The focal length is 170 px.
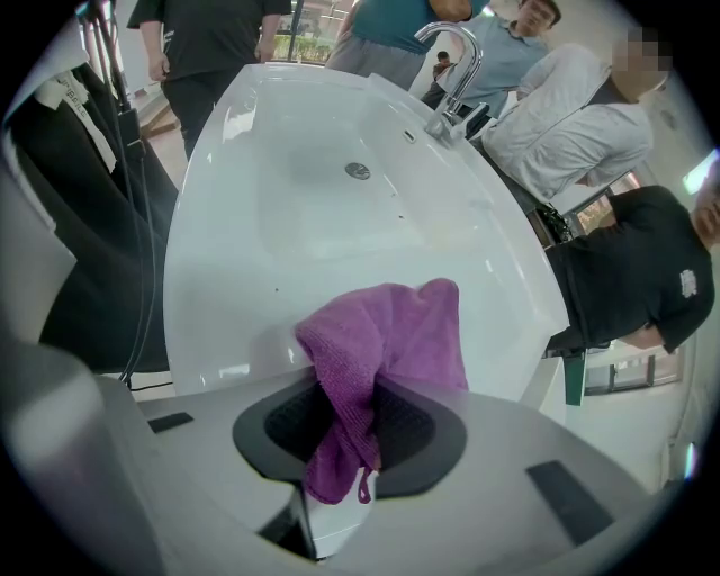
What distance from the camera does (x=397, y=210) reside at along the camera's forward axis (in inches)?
14.12

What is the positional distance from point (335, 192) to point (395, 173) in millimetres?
163

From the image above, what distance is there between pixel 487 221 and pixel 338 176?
0.341 metres

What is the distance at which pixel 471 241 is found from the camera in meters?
0.278

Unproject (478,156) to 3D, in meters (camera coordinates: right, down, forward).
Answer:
(0.277, -0.294, 0.276)

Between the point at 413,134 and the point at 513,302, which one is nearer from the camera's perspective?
the point at 513,302

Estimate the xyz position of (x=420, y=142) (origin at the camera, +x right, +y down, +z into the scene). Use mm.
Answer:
(144, -326, 299)

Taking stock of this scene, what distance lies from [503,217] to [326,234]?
14.26 inches

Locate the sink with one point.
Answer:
(280, 224)

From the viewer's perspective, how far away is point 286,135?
1.173 feet

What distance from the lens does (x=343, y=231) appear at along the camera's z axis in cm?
31.3

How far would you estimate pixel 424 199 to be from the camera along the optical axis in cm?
32.8

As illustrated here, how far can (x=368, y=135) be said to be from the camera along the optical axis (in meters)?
0.401

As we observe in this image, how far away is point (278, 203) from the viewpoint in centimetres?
29.8

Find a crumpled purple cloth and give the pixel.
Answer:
(388, 336)

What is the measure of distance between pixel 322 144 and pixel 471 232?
0.436 meters

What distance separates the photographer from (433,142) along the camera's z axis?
0.970ft

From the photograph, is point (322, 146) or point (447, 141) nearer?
point (447, 141)
